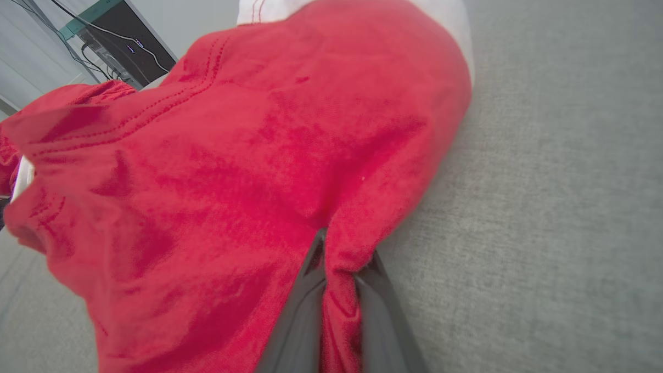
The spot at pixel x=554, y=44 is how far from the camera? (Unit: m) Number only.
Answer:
0.112
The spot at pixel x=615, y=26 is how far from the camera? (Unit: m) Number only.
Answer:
0.106
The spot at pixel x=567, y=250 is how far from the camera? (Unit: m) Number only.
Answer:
0.064
